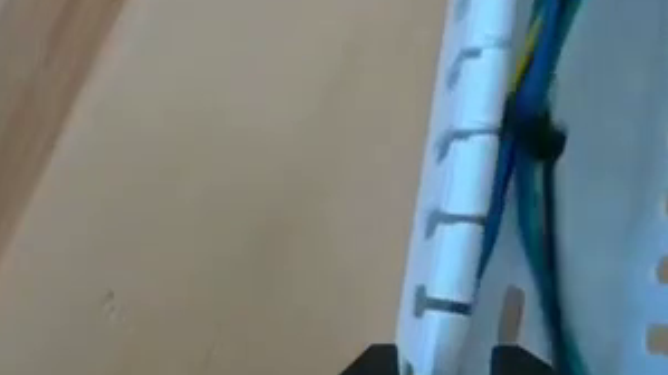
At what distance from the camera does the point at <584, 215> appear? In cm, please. ~16.1cm
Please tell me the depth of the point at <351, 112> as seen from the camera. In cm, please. ~16.4cm
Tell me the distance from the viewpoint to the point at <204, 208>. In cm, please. ~16.0cm
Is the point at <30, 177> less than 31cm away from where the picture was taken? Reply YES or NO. YES
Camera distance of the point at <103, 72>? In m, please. ~0.162m
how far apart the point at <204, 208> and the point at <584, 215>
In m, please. ~0.085m
